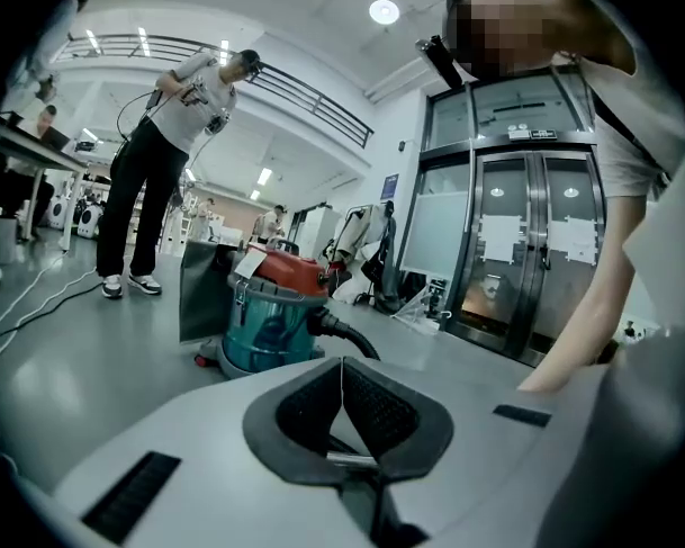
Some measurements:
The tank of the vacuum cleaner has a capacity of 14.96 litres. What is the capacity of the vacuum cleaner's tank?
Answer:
The vacuum cleaner's tank has a capacity of 14.96 litres.
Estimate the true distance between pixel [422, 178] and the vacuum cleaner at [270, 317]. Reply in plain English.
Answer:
About 3256 millimeters, straight-line.
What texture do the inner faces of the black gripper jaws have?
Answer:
A bumpy, dotted texture
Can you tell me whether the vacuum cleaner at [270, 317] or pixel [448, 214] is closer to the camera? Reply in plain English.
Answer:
That's the vacuum cleaner at [270, 317].
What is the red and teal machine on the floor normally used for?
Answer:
It is normally used for sucking up dirt and dust.
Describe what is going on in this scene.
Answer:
A wide-angle view shows a bright indoor workspace with a smooth grey floor, where a person in a white shirt stands holding equipment. Another person leans in from the right, and a machine with a hose sits on the floor near the middle. Glass double doors, clothes on a rack and other people can be seen further back.
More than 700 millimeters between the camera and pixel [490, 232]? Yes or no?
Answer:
Yes
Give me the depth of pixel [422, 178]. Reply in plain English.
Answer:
Roughly 2607 millimeters.
